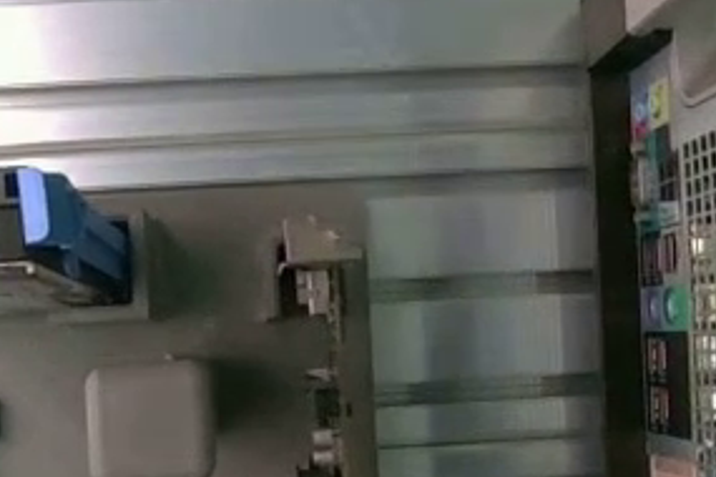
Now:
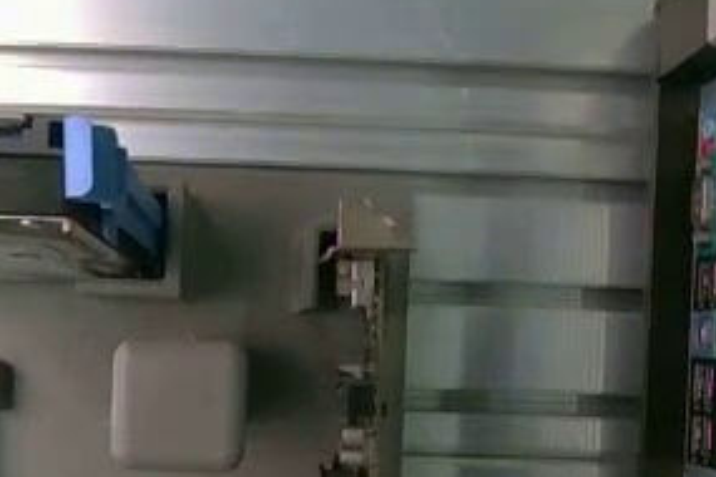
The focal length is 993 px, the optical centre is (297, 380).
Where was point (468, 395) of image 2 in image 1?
[436, 386]
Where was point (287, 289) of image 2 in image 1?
[252, 301]
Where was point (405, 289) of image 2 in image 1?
[365, 291]
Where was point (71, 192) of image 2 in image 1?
[30, 237]
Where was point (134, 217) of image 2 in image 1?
[96, 249]
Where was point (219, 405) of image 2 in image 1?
[187, 421]
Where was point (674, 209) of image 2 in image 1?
[614, 192]
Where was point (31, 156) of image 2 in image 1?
out of view
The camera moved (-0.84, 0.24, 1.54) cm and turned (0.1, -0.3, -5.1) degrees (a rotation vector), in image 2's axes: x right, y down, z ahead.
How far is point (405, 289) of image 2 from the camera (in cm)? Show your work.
Same point in image 1: (365, 291)
Lens distortion: small
With the camera's turn undone = (365, 291) rotated by (-0.1, 0.3, 5.1) degrees = (378, 299)
Disparity in x = 378 − 405 = -27 px
Pixels from centre = 378 − 297 = 81 px
Depth = (focal length × move right − pixels from centre × move ahead) / disparity = (993 × (-0.84) − 81 × 1.54) / (-27) = (-834.12 − 124.74) / (-27) = -958.86 / (-27) = 35.5 cm
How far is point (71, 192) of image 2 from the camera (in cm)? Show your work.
Same point in image 1: (30, 237)
Lens distortion: small
With the camera's turn undone = (30, 237) rotated by (-0.1, 0.3, 5.1) degrees = (49, 216)
Disparity in y = 216 − 192 = 24 px
Pixels from centre = 216 − 380 = -164 px
Depth = (focal length × move down − pixels from centre × move ahead) / disparity = (993 × 0.24 − (-164) × 1.54) / 24 = (238.32 − (-252.56)) / 24 = 490.88 / 24 = 20.5 cm
